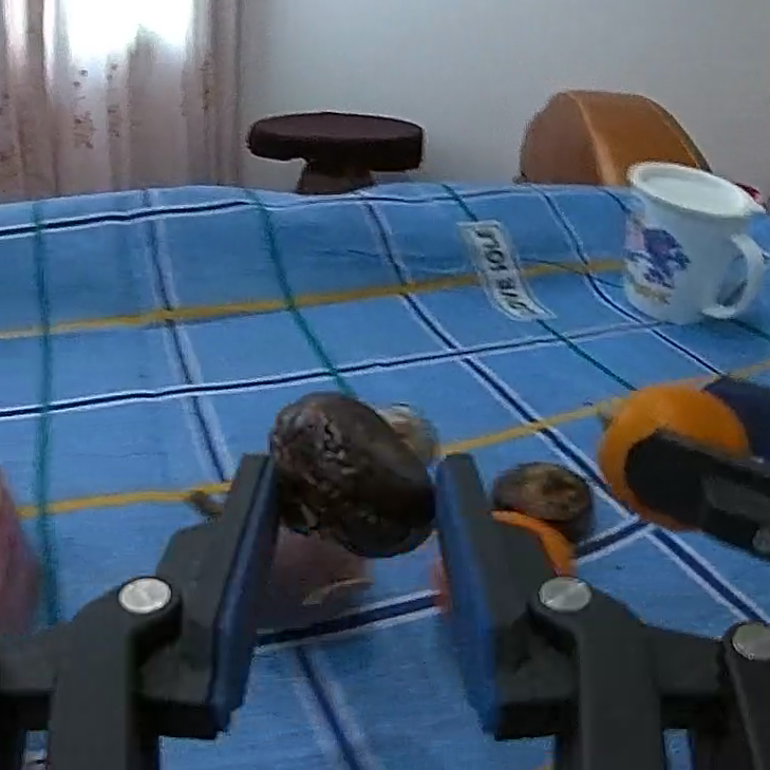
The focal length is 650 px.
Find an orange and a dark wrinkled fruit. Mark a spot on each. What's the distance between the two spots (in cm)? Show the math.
Orange: at (682, 410), depth ~ 13.7 cm
Dark wrinkled fruit: at (349, 482), depth ~ 11.5 cm
Offset in the image plane ~ 7.8 cm
Depth offset = 13.7 - 11.5 = 2.2 cm
Total distance = sqrt(offset in the image plane**2 + depth offset**2) = sqrt(7.8**2 + 2.2**2) = 8.1 cm
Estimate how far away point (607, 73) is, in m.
2.290
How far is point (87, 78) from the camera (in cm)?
158.3
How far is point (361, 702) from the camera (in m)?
0.172
